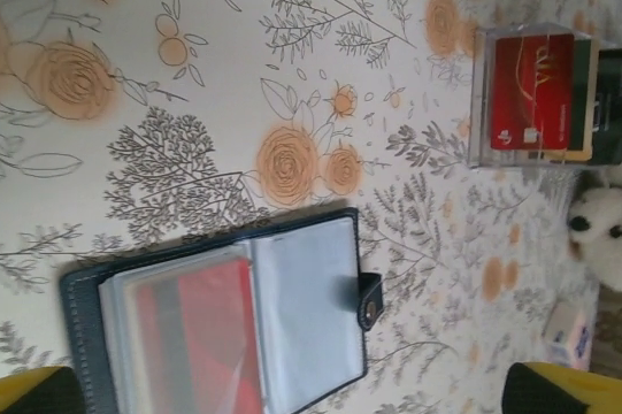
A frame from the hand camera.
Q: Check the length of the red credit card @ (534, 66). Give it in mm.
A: around 84 millimetres
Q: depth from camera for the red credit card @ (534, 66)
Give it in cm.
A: It's 33.6 centimetres away.
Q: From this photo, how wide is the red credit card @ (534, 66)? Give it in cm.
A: roughly 5.7 centimetres
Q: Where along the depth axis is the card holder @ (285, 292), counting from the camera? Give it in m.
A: I'd say 0.221 metres.
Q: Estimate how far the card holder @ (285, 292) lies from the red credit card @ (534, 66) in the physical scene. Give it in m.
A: Roughly 0.269 metres in a straight line.
